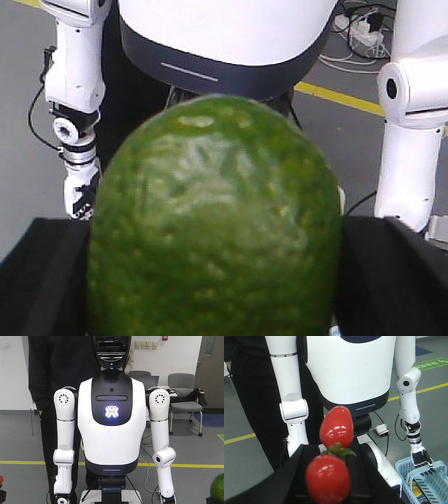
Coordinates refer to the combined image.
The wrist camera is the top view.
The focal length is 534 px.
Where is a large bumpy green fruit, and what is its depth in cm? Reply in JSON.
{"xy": [216, 250], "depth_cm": 9.1}
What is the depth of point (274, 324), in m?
0.094
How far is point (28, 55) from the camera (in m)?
2.048
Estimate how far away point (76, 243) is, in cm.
11.2
